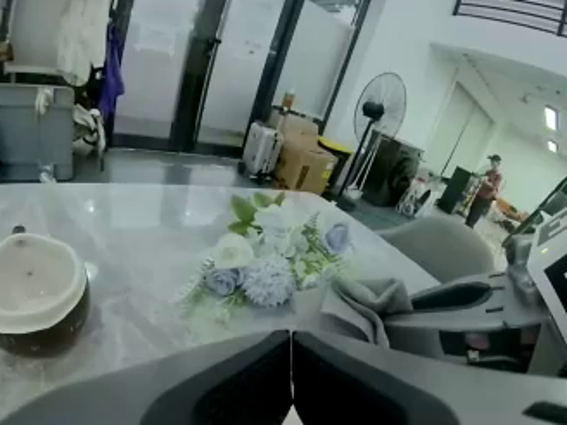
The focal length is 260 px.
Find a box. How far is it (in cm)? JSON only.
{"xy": [305, 166], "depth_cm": 247.6}
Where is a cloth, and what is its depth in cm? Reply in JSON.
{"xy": [351, 311], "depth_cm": 20.0}
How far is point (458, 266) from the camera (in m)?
0.635
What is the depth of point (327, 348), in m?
0.090
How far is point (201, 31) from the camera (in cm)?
210.4
